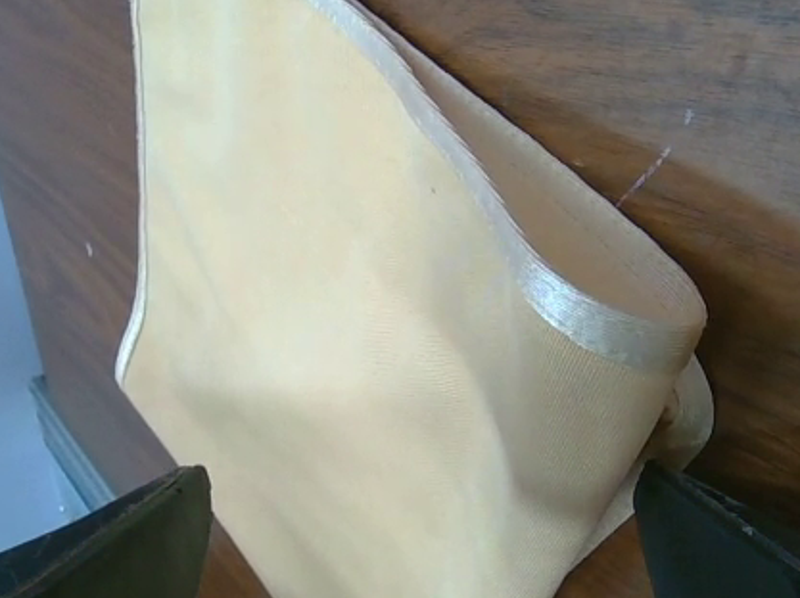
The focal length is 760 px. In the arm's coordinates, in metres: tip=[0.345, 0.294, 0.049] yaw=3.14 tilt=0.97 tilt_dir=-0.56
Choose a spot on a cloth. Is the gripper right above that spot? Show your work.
Cloth: pixel (417, 349)
Where the gripper would land: (505, 447)
Gap right in the image ≈ -0.043 m
Gap up in the image ≈ 0.007 m
Image right, in the arm's axes = (cos(yaw), sin(yaw)) = (cos(3.14), sin(3.14)) = (-1.000, 0.002)
Image up, in the arm's axes = (-sin(yaw), cos(yaw)) = (-0.002, -1.000)
Move = gap right × image right + gap up × image up = -0.043 × (-1.000, 0.002) + 0.007 × (-0.002, -1.000) = (0.043, -0.007) m
Target = tip + move = (0.345, 0.294) + (0.043, -0.007) = (0.388, 0.287) m
Distance to move = √(0.043² + (-0.007)²) = 0.044 m
Lined up (within 0.02 m)? 0.044 ≥ 0.02, so no
